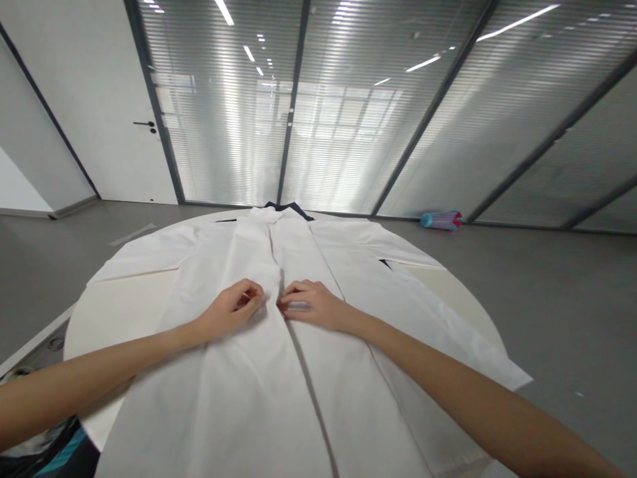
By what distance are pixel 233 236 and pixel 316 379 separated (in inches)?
16.56

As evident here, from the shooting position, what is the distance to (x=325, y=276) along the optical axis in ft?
1.538

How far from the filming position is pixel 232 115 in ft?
10.144

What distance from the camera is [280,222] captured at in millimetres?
623

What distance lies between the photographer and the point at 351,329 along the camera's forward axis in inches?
13.14

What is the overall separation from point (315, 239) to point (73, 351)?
55.1cm

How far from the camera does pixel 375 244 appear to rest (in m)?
0.636

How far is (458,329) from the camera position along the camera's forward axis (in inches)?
16.89

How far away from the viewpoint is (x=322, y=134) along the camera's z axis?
640.3 cm

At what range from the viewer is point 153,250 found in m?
0.442

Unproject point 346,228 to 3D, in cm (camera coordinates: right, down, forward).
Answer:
(7.7, -4.0, 67.7)

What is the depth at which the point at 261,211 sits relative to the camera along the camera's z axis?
0.646 m

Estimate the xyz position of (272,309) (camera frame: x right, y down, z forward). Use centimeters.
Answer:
(-7.4, 14.8, 32.3)

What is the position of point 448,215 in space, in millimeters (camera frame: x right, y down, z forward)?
(1321, -323, 2612)

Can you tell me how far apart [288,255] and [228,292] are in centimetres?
22.5

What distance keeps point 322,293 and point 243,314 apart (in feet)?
0.421
